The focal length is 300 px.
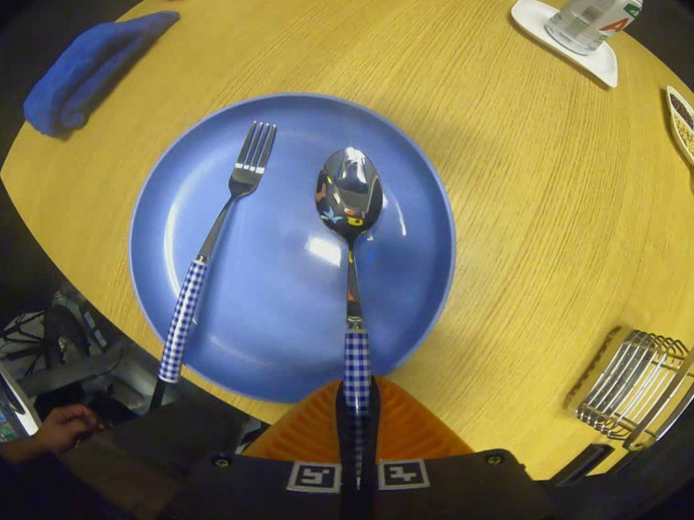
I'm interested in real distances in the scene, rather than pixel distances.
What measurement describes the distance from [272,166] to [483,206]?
0.470 feet

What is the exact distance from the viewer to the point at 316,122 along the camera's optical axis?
0.18 meters

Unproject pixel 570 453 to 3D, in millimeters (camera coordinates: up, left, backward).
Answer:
(-220, -216, -175)

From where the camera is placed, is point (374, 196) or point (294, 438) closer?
point (294, 438)

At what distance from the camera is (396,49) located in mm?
192

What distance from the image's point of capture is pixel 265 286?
18.6 cm

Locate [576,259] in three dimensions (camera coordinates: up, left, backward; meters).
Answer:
(0.001, -0.172, -0.183)

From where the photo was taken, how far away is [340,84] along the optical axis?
194 mm

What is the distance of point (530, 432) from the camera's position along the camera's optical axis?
0.585ft

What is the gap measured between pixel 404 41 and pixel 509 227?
0.20 m

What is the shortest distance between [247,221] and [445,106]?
170mm

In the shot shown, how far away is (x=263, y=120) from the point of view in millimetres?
178

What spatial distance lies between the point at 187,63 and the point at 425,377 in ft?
1.22

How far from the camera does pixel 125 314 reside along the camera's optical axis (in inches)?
7.92

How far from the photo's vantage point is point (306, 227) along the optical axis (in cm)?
18.7

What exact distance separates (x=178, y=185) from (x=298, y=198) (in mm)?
86

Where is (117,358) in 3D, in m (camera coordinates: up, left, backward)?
(-0.451, 0.931, -0.912)

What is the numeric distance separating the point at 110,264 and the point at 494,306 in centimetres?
30.2

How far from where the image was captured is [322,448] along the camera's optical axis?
0.263 feet

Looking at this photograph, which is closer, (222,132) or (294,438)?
(294,438)

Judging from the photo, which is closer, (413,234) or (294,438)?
(294,438)
